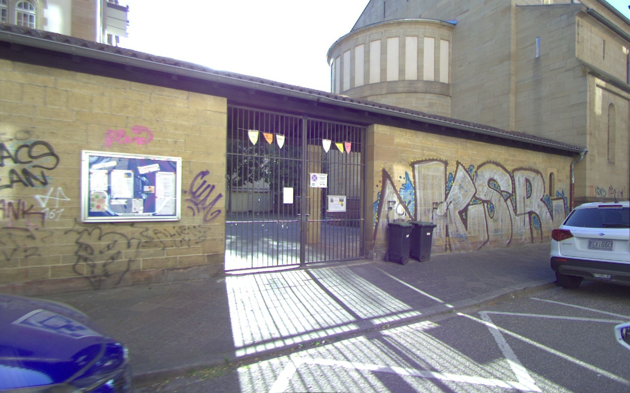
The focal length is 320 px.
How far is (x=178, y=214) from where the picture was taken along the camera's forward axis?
5460 mm

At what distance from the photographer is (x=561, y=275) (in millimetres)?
5995

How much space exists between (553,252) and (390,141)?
13.0ft

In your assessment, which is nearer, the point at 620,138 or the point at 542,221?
the point at 542,221

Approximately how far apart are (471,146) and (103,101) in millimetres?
9127

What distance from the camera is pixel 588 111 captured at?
12.8 m

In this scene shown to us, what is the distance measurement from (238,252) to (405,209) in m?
4.34

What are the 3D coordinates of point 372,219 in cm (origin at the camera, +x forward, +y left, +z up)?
(767, -131, -48)

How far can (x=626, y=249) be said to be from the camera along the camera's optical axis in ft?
16.4

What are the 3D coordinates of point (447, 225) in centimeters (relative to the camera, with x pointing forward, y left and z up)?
(909, -365, -73)

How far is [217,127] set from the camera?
18.9ft

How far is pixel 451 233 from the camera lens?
917cm

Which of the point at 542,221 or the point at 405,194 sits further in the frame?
the point at 542,221

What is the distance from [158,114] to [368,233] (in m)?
5.04

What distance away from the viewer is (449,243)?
359 inches

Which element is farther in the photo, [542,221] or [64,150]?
[542,221]

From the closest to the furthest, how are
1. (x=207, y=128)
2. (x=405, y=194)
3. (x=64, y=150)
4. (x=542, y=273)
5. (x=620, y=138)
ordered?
(x=64, y=150)
(x=207, y=128)
(x=542, y=273)
(x=405, y=194)
(x=620, y=138)

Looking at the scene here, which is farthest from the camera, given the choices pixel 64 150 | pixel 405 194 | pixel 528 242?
pixel 528 242

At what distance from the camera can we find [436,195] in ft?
29.0

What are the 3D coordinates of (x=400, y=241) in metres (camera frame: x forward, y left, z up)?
(7.49, -1.93, -0.96)

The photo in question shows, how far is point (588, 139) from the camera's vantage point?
12.8 m

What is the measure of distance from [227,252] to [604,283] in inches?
312

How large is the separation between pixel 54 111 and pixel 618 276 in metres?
8.79
